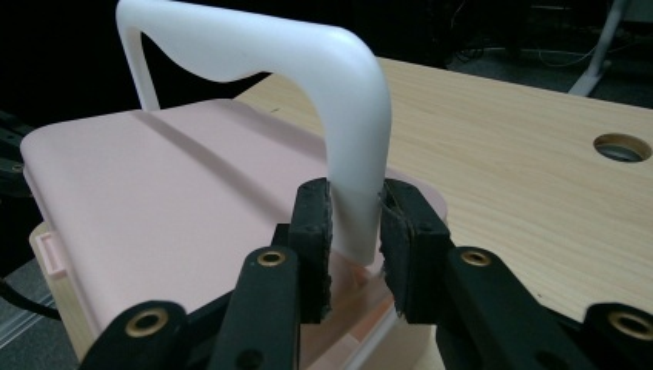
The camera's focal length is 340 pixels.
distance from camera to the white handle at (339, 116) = 9 centimeters.
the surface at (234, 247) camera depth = 12 centimeters.
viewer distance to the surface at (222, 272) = 11 centimeters.
